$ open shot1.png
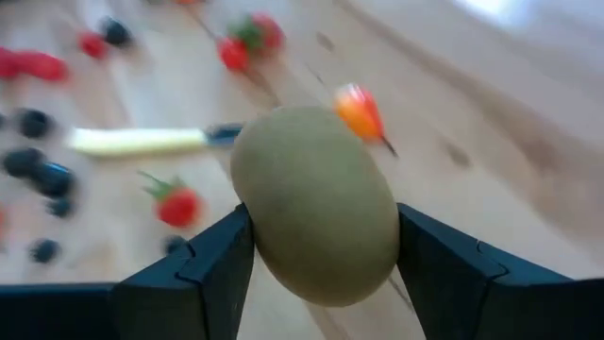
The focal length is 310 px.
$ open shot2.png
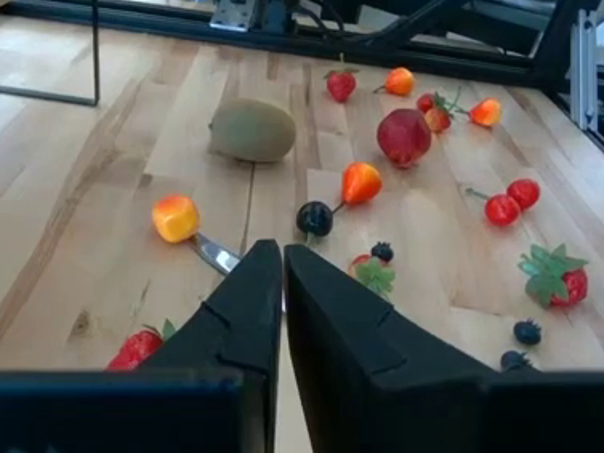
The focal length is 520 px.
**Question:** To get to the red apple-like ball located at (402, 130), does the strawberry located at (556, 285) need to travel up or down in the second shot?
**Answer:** up

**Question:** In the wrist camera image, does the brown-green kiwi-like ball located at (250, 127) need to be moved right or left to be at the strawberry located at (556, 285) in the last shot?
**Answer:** right

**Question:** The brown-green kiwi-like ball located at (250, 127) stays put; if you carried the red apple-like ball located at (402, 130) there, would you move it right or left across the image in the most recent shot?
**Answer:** left

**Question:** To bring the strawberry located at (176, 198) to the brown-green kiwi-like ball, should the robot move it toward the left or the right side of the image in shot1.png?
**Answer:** right

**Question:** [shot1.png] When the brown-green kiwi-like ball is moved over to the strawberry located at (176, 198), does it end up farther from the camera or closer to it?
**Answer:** farther

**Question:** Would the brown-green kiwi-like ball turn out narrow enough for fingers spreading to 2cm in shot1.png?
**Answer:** No.

